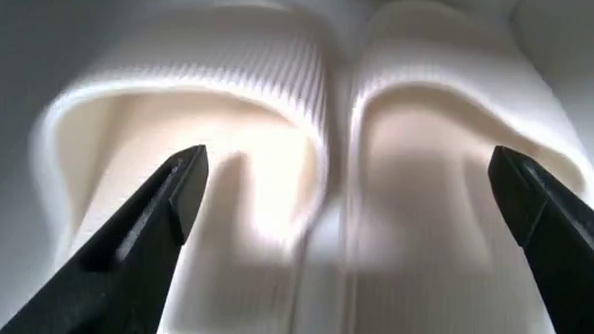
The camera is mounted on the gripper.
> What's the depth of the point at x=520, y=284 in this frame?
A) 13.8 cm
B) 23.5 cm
A) 13.8 cm
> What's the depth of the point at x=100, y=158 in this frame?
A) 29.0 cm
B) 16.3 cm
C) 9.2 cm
B) 16.3 cm
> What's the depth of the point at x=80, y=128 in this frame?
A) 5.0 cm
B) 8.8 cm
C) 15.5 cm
C) 15.5 cm
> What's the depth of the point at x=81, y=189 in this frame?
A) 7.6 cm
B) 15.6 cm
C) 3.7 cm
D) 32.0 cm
B) 15.6 cm
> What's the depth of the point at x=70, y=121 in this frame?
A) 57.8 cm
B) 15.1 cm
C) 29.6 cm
B) 15.1 cm
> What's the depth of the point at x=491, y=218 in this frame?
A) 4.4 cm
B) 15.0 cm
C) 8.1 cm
B) 15.0 cm
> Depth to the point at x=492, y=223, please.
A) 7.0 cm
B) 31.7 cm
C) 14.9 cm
C) 14.9 cm
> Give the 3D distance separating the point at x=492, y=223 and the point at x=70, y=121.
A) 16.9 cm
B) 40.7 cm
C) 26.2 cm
A) 16.9 cm
